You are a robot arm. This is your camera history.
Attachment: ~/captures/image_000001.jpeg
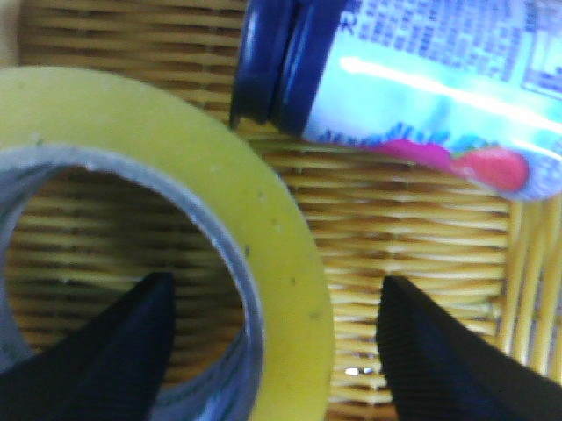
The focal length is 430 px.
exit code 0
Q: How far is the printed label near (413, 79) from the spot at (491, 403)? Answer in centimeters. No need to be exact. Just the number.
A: 6
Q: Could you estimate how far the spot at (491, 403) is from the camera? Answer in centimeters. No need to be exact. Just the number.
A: 6
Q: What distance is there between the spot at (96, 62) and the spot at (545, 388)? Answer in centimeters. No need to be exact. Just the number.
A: 13
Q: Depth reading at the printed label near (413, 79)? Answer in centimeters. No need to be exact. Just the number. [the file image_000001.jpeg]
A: 9
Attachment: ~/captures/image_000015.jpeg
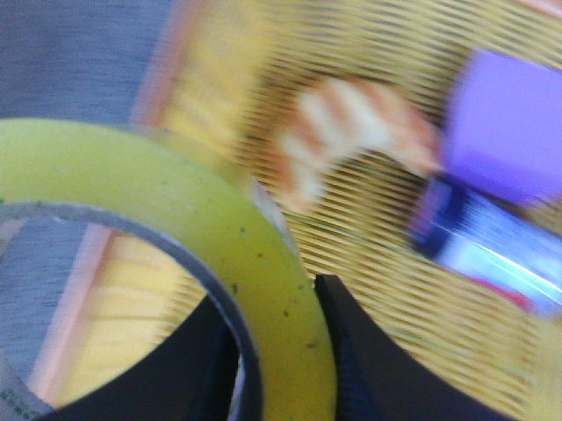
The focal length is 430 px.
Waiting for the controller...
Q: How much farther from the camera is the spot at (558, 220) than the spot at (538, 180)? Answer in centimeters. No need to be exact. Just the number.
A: 4
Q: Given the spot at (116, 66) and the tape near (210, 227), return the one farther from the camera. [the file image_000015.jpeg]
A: spot at (116, 66)
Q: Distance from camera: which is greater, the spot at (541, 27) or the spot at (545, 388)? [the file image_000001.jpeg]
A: spot at (541, 27)
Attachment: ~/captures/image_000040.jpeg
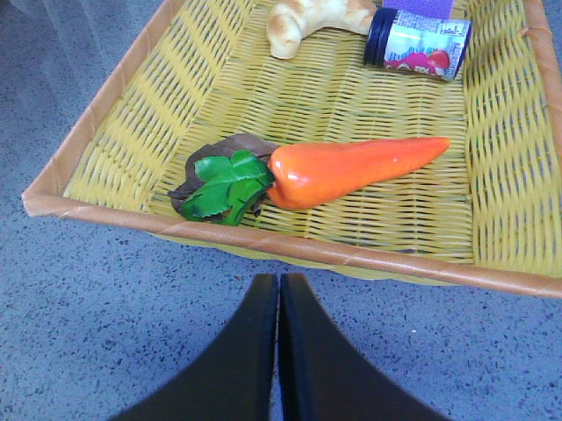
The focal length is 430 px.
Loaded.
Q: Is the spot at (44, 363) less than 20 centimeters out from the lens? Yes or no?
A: No.
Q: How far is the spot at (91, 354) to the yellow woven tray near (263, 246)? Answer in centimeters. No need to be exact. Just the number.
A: 13
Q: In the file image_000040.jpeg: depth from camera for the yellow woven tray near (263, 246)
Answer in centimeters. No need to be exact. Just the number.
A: 21
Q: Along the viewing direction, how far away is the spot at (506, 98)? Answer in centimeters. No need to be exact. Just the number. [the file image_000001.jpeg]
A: 9
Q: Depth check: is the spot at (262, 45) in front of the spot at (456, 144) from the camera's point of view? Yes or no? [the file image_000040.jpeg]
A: No.
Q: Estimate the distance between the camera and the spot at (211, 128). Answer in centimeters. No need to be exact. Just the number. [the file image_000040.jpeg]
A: 34
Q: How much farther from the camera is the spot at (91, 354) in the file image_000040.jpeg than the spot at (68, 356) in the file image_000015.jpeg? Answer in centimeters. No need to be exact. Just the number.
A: 5
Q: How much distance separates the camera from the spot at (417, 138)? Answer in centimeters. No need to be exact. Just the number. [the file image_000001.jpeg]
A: 10
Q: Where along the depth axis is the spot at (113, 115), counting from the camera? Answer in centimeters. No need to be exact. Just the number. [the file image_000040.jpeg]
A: 27
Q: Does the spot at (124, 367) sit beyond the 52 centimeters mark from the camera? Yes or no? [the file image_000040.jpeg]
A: No.
